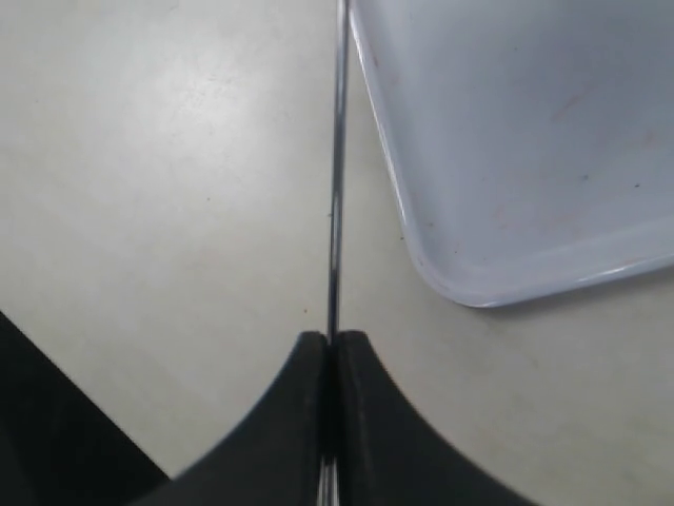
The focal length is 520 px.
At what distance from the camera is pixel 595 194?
0.21 meters

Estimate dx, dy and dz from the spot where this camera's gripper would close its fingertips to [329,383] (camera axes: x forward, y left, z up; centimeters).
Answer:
(-2.0, 0.1, 0.3)

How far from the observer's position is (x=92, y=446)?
0.31m

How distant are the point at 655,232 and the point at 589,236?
2.2cm

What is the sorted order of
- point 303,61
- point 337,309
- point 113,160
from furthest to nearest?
point 113,160
point 303,61
point 337,309

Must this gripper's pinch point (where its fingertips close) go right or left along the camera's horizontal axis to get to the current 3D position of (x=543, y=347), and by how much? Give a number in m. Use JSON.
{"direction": "right", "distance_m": 0.085}

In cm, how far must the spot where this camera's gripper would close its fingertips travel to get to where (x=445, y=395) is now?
12.0

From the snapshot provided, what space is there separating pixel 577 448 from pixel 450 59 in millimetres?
173

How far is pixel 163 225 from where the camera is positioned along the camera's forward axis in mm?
302

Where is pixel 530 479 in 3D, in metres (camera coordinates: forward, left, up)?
(0.205, -0.077, -0.097)

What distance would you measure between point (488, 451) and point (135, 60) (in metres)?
0.30

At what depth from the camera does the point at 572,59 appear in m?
0.22

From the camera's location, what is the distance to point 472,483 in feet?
0.21

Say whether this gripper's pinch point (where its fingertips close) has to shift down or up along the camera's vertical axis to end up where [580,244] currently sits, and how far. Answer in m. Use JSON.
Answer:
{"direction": "up", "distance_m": 0.027}

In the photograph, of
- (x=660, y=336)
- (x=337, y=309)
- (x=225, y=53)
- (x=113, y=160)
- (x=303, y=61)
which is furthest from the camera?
(x=113, y=160)

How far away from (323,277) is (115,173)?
6.27 inches

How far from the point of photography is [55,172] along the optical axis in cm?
34.7

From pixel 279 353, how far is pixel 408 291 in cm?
7.3

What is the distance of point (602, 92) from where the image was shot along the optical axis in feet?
0.70

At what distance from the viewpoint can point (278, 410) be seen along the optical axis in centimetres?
8.2

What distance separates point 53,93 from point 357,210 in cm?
24.6

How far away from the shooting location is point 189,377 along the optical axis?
0.28 metres

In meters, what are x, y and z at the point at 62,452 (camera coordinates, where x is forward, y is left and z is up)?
(0.324, 0.168, -0.136)

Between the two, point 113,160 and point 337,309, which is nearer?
point 337,309

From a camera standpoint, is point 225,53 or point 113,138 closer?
point 225,53

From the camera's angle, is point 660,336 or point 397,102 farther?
point 397,102

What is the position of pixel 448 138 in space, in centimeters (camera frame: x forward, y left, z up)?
(23.8, -5.2, 4.3)
